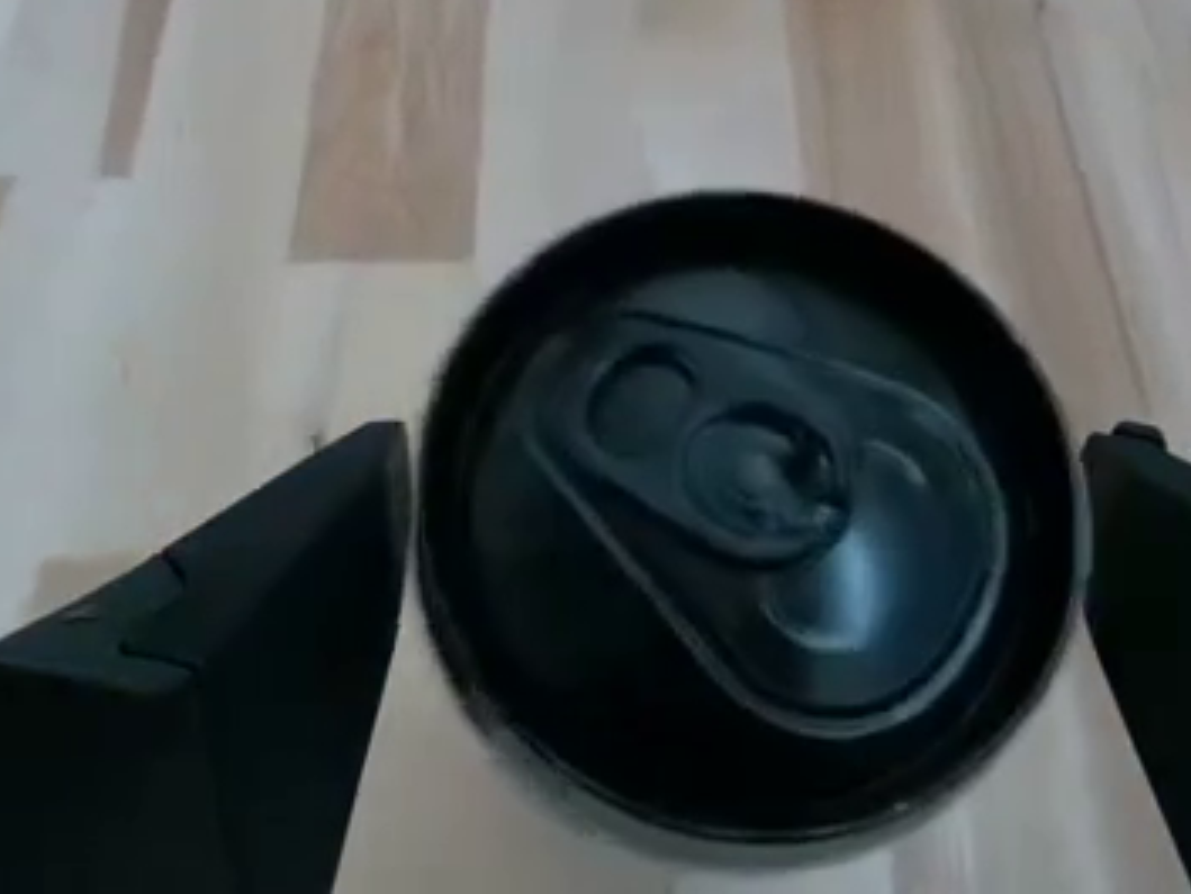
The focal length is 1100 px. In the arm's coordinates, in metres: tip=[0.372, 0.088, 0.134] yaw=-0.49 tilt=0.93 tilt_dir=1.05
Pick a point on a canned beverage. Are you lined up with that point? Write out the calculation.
Canned beverage: at (754, 517)
Spot straight below the gripper: (758, 479)
Gap right in the picture ≈ -0.001 m
Gap up in the picture ≈ -0.006 m
Picture right, in the arm's axes = (cos(yaw), sin(yaw)) = (cos(-0.49), sin(-0.49)) = (0.882, -0.471)
Picture up, in the arm's axes = (-sin(yaw), cos(yaw)) = (0.471, 0.882)
Move = gap right · picture right + gap up · picture up = -0.001 · (0.882, -0.471) + (-0.006) · (0.471, 0.882) = (-0.004, -0.005) m
Target = tip + move = (0.372, 0.088) + (-0.004, -0.005) = (0.368, 0.083) m
Length of the move = √((-0.004)² + (-0.005)²) = 0.006 m
Lined up (within 0.02 m)? 0.006 < 0.02, so yes
